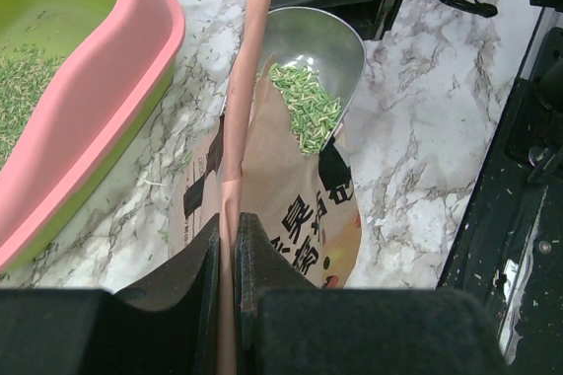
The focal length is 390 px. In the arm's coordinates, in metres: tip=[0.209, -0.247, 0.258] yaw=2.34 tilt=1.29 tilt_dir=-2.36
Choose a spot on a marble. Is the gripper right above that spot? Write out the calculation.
Marble: pixel (424, 113)
Spot straight below the gripper: (250, 295)
Gap right in the image ~ 0.201 m
Gap up in the image ~ 0.198 m
Image right, in the arm's axes = (cos(yaw), sin(yaw)) = (cos(2.34), sin(2.34)) = (-0.696, 0.718)
Image up, in the arm's axes = (-sin(yaw), cos(yaw)) = (-0.718, -0.696)
Move = gap right * image right + gap up * image up = 0.201 * (-0.696, 0.718) + 0.198 * (-0.718, -0.696) = (-0.282, 0.007) m
Target = tip + move = (0.209, -0.247) + (-0.282, 0.007) = (-0.073, -0.240) m
Length of the move = sqrt((-0.282)**2 + 0.007**2) = 0.282 m
Lined up (within 0.02 m)? 0.282 >= 0.02, so no
